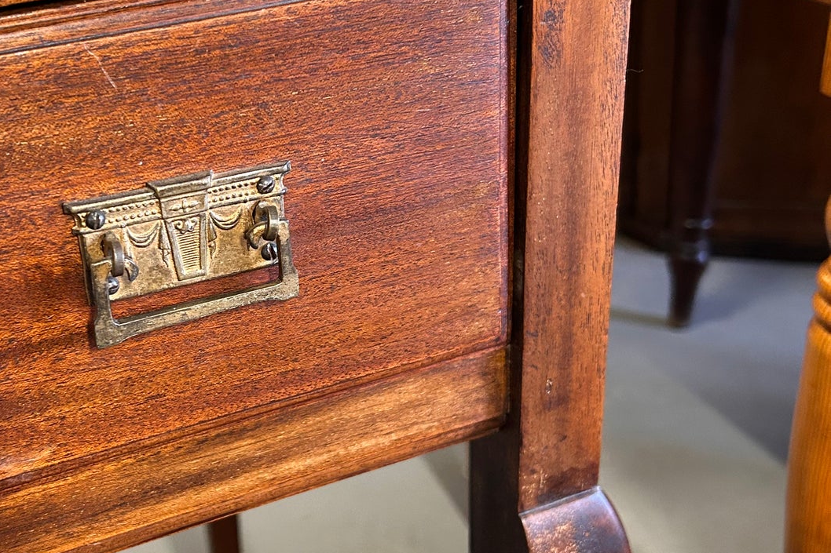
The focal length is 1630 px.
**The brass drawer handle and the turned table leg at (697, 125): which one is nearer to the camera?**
That's the brass drawer handle.

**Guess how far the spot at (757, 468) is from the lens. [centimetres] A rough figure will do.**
150 cm, roughly.

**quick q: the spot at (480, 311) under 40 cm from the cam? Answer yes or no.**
No.

